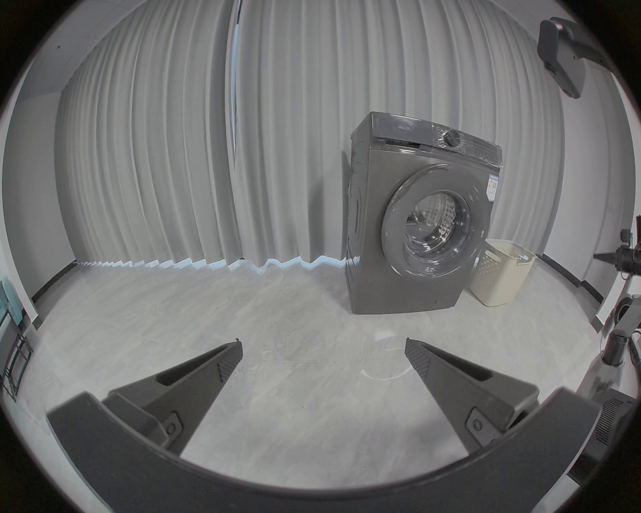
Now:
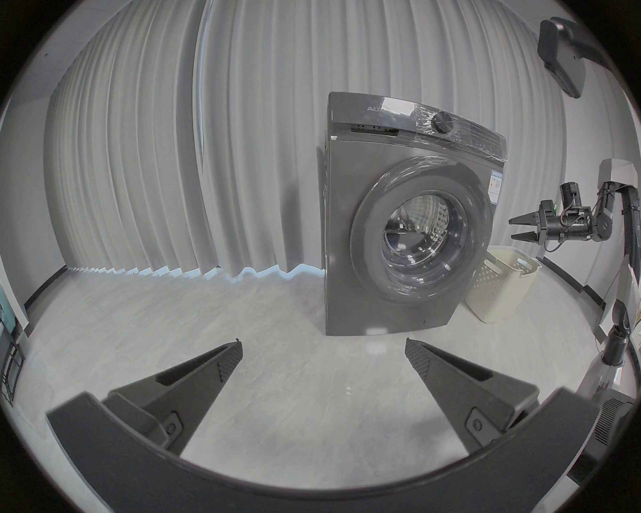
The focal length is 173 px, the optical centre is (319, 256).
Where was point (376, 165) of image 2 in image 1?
[402, 170]
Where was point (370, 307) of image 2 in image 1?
[392, 286]
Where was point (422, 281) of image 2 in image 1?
[436, 262]
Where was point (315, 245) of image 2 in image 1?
[336, 238]
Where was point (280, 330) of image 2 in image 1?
[311, 311]
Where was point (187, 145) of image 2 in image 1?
[219, 143]
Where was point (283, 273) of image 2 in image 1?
[306, 263]
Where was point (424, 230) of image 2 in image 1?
[433, 223]
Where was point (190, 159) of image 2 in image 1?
[222, 157]
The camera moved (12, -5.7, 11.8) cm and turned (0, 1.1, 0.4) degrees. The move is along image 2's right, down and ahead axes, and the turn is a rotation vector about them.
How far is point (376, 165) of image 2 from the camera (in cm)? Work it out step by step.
Same point in image 1: (402, 170)
Lens distortion: too large to triangulate
Depth ≈ 39.3 cm
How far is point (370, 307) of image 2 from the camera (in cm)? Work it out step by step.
Same point in image 1: (392, 286)
Lens distortion: small
With the camera's turn undone = (392, 286) rotated by (0, -1.1, -0.4) degrees = (388, 285)
Parallax in y = 285 - 307 = -22 px
Pixels from centre = 285 - 256 = 29 px
Depth = (focal length * move down - pixels from centre * move ahead) / parallax = (173 * (-5.7) - 29 * 11.8) / (-22) = (-986.1 - 342.2) / (-22) = -1328.3 / (-22) = 60.4 cm
